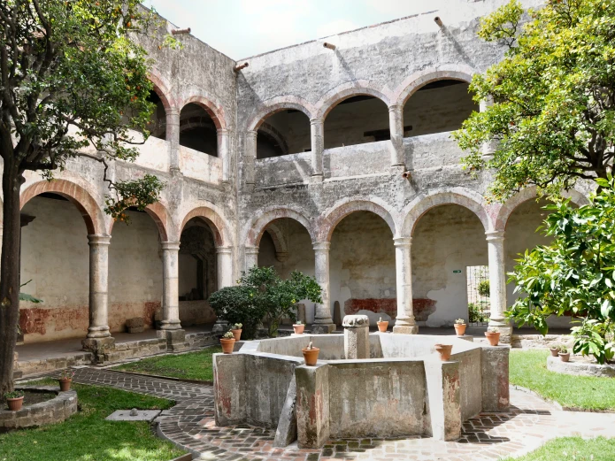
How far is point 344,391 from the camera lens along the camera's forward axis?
6070mm

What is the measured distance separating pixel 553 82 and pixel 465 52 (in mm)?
6314

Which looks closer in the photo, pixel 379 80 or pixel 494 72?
pixel 494 72

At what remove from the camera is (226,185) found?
51.6 feet

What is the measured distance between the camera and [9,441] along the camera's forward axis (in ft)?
19.3

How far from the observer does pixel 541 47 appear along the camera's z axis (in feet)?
28.0

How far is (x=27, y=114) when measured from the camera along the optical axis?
23.9 feet

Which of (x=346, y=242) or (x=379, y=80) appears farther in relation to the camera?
(x=346, y=242)

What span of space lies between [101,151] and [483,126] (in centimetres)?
813

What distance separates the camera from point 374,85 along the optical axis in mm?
14764

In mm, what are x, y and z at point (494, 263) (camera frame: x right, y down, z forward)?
(4634, 813, 13366)

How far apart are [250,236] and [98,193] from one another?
5195mm

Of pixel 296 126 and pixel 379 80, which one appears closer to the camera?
pixel 379 80

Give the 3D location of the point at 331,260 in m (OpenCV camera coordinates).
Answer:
(0.83, 1.05, 18.71)

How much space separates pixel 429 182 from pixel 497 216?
6.20 feet

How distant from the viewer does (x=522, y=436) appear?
598cm

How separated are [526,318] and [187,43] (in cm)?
1297

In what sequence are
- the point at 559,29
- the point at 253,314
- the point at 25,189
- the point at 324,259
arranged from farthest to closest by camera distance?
the point at 324,259, the point at 253,314, the point at 25,189, the point at 559,29

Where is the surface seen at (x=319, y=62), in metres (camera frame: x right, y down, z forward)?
(0.33, -4.86, 15.43)

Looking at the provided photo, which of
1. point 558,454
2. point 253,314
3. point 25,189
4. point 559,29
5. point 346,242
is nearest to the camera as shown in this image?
point 558,454

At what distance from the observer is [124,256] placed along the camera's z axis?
1627 centimetres

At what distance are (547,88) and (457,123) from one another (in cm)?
902

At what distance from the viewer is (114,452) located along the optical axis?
5565 millimetres
